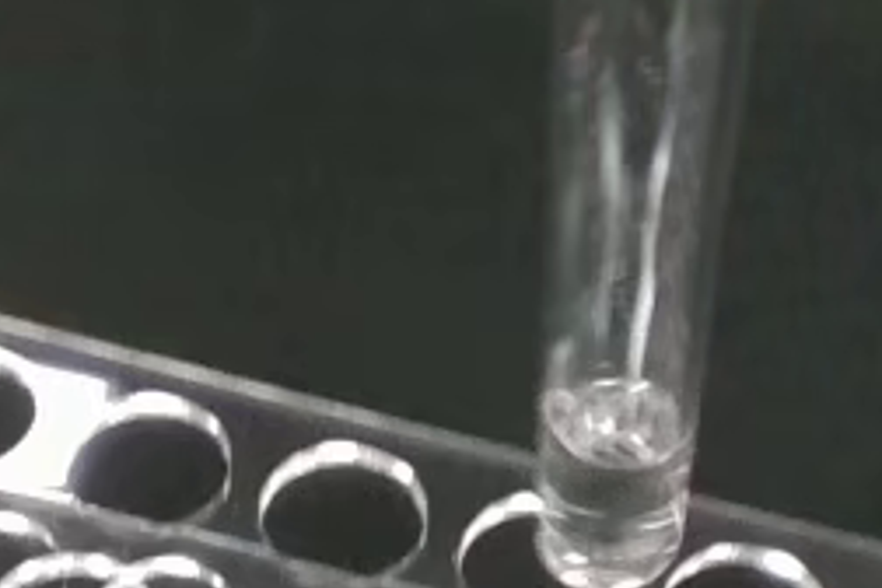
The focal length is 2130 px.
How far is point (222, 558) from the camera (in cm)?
24.9
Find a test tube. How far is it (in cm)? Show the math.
Pixel: (628, 239)
Edges: (554, 190), (722, 204)
Span in pixels = √((722 − 554)² + (204 − 190)²) = 169 px
True span ≈ 1.5 cm
Depth = focal length × true span ÷ span in pixels = 2130 × 1.5 ÷ 169 = 18.9 cm
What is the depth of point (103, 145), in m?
0.378
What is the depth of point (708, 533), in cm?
24.9
